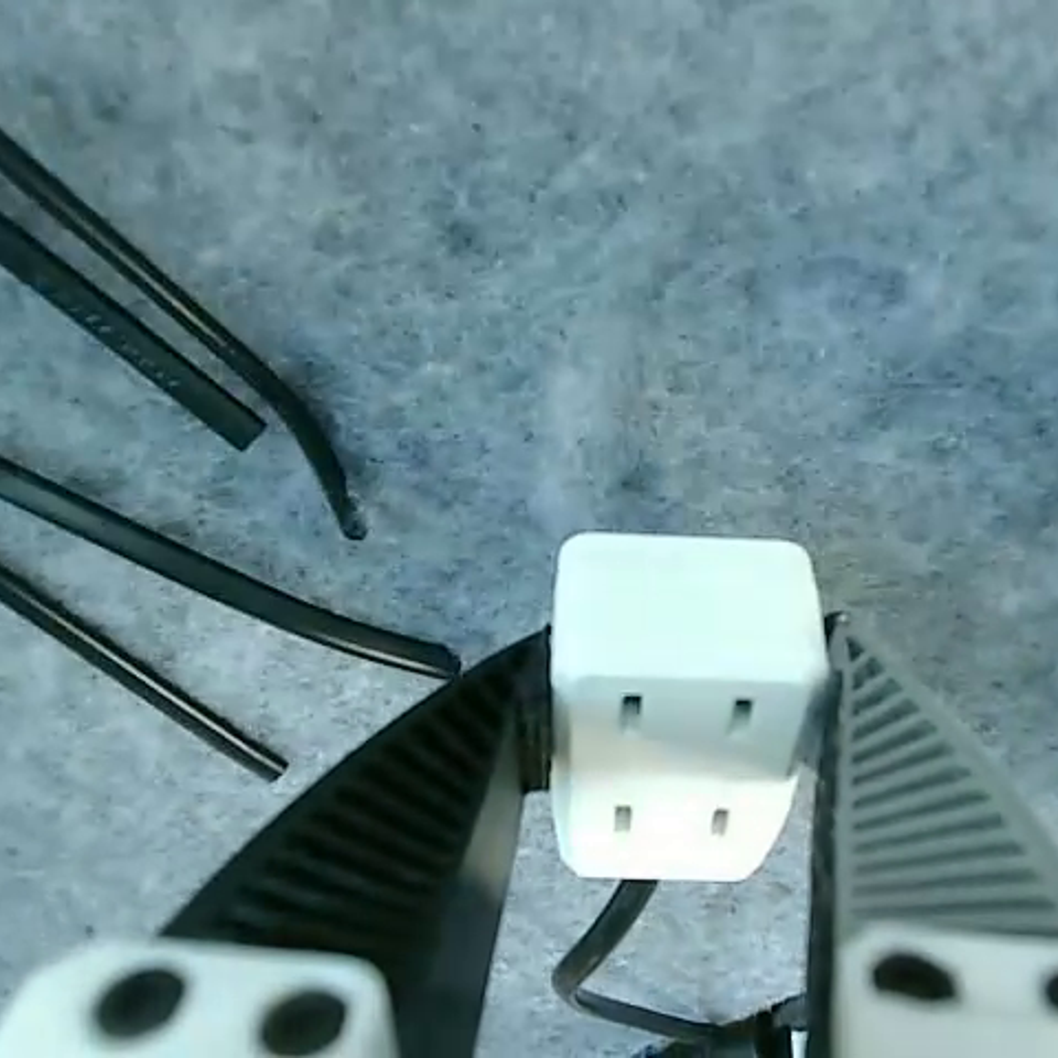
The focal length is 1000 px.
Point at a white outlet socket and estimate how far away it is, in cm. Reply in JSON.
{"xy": [684, 607], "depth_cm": 12.4}
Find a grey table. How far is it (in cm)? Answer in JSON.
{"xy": [964, 287], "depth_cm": 14.9}
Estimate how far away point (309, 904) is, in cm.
8.7
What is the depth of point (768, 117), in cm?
13.4
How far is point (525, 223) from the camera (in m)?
0.140
